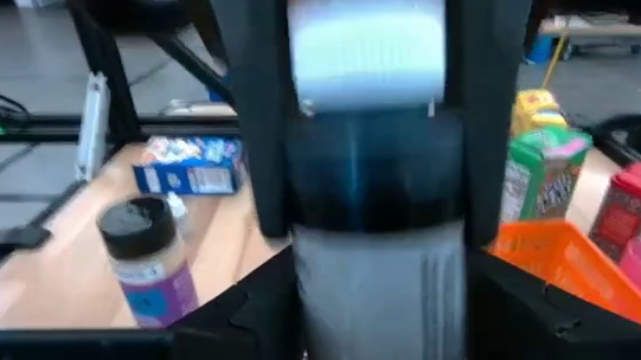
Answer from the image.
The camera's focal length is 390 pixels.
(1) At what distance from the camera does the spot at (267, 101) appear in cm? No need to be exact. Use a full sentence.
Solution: From the look of it, the spot at (267, 101) is 7cm from the camera.
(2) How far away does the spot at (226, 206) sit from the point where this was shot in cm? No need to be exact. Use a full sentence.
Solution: Along the camera's viewing axis, the spot at (226, 206) is 45cm out.
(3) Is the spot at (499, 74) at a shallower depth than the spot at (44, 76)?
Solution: yep
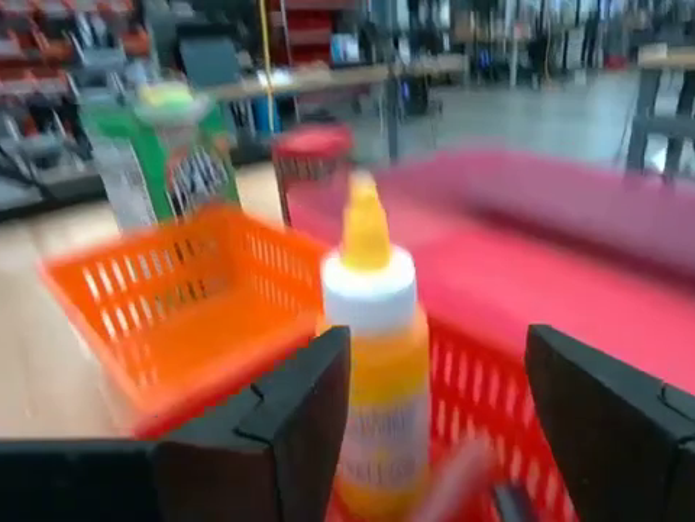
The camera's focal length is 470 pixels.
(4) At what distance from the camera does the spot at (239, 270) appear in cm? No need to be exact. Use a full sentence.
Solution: From the look of it, the spot at (239, 270) is 32cm from the camera.
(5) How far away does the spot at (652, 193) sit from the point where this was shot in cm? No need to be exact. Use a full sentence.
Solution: Along the camera's viewing axis, the spot at (652, 193) is 27cm out.
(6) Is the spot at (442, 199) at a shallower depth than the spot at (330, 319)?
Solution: nope
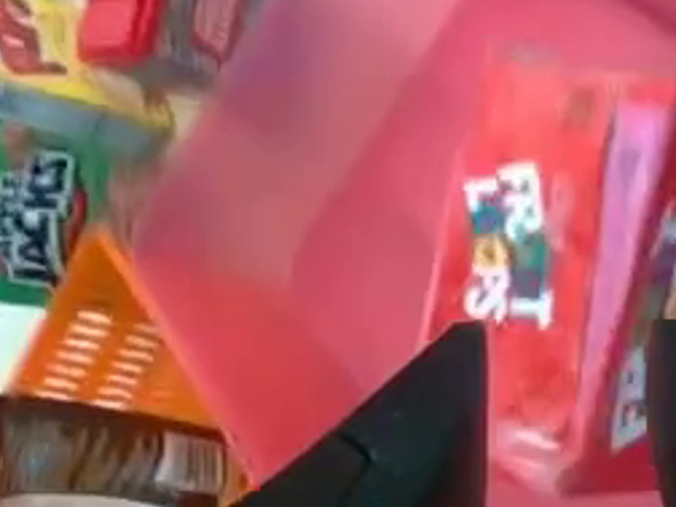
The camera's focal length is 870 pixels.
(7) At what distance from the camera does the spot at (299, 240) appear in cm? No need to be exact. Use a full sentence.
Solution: From the look of it, the spot at (299, 240) is 36cm from the camera.
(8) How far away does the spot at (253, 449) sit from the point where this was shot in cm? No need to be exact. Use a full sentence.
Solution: Along the camera's viewing axis, the spot at (253, 449) is 27cm out.
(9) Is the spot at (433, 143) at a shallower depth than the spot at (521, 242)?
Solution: nope
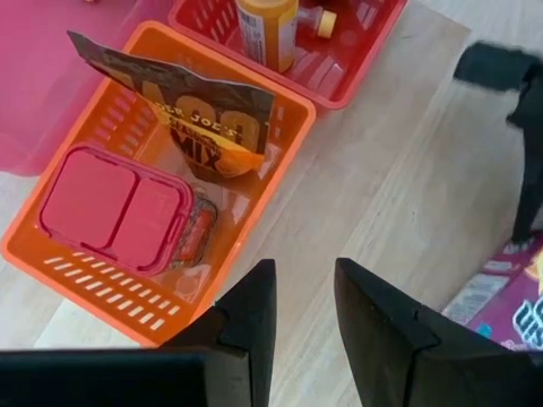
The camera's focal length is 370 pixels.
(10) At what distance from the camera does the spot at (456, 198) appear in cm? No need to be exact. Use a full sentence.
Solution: From the look of it, the spot at (456, 198) is 24cm from the camera.
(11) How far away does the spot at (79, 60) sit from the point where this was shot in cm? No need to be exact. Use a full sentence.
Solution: Along the camera's viewing axis, the spot at (79, 60) is 26cm out.
